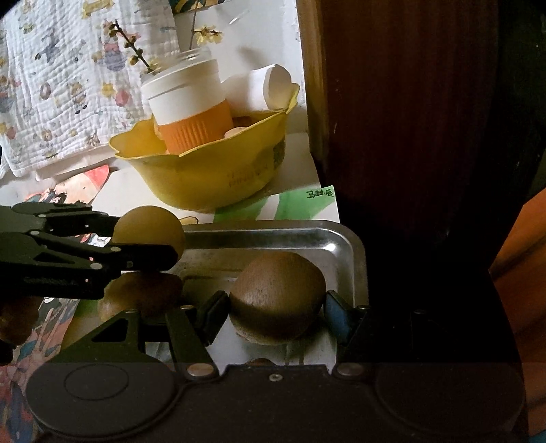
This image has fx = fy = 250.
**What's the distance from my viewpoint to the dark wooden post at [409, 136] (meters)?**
0.232 meters

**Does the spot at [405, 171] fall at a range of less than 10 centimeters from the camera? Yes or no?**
no

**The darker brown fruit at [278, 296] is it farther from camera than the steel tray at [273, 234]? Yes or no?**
no

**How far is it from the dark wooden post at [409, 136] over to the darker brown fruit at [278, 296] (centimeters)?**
22.6 centimeters

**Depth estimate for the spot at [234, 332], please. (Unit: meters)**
0.174 meters

